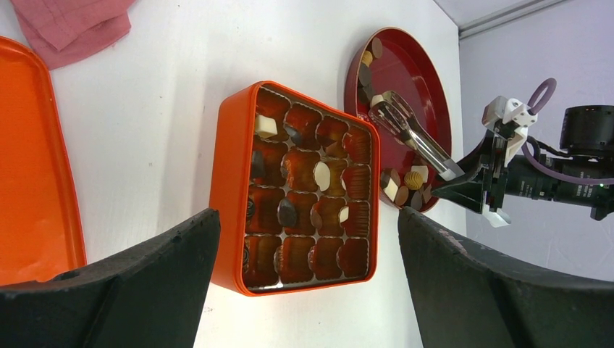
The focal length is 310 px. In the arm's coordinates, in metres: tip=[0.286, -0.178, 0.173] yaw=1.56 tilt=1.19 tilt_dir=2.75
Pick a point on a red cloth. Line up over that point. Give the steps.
Red cloth: at (71, 28)
Going straight down, the gripper lands at: (177, 219)
Offset right in the picture ≈ -0.088 m
Offset up in the picture ≈ 0.130 m
Picture right, in the arm's axes = (cos(yaw), sin(yaw)) = (cos(1.56), sin(1.56)) = (0.011, 1.000)
Picture up, in the arm's axes = (-sin(yaw), cos(yaw)) = (-1.000, 0.011)
Move = offset right × picture right + offset up × picture up = -0.088 × (0.011, 1.000) + 0.130 × (-1.000, 0.011) = (-0.131, -0.087) m
Goal = tip + move = (0.286, -0.178) + (-0.131, -0.087) = (0.155, -0.265) m
Distance to move = √((-0.131)² + (-0.087)²) = 0.157 m
Already lined up (within 0.02 m)? 0.157 ≥ 0.02, so no
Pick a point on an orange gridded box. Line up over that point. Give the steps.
Orange gridded box: at (310, 253)
Going straight down, the gripper lands at: (177, 219)
Offset right in the picture ≈ 0.117 m
Offset up in the picture ≈ -0.032 m
Picture right, in the arm's axes = (cos(yaw), sin(yaw)) = (cos(1.56), sin(1.56)) = (0.011, 1.000)
Picture up, in the arm's axes = (-sin(yaw), cos(yaw)) = (-1.000, 0.011)
Move = offset right × picture right + offset up × picture up = 0.117 × (0.011, 1.000) + (-0.032) × (-1.000, 0.011) = (0.033, 0.117) m
Goal = tip + move = (0.286, -0.178) + (0.033, 0.117) = (0.319, -0.061) m
Distance to move = √(0.033² + 0.117²) = 0.122 m
Already lined up (within 0.02 m)? 0.122 ≥ 0.02, so no
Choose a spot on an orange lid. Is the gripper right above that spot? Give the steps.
Orange lid: at (41, 237)
Going straight down, the gripper lands at: (177, 219)
Offset right in the picture ≈ -0.089 m
Offset up in the picture ≈ -0.012 m
Picture right, in the arm's axes = (cos(yaw), sin(yaw)) = (cos(1.56), sin(1.56)) = (0.011, 1.000)
Picture up, in the arm's axes = (-sin(yaw), cos(yaw)) = (-1.000, 0.011)
Move = offset right × picture right + offset up × picture up = -0.089 × (0.011, 1.000) + (-0.012) × (-1.000, 0.011) = (0.011, -0.089) m
Goal = tip + move = (0.286, -0.178) + (0.011, -0.089) = (0.297, -0.267) m
Distance to move = √(0.011² + (-0.089)²) = 0.090 m
Lined up (within 0.02 m)? 0.090 ≥ 0.02, so no
